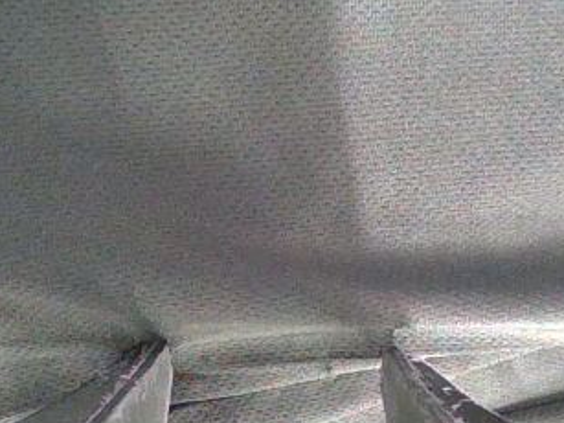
point <557, 13> depth value: 13 cm
distance from camera to point <94, 114>: 12 cm
distance from camera to point <81, 164>: 12 cm
depth at point <337, 89>: 13 cm
distance camera to point <120, 416>: 11 cm
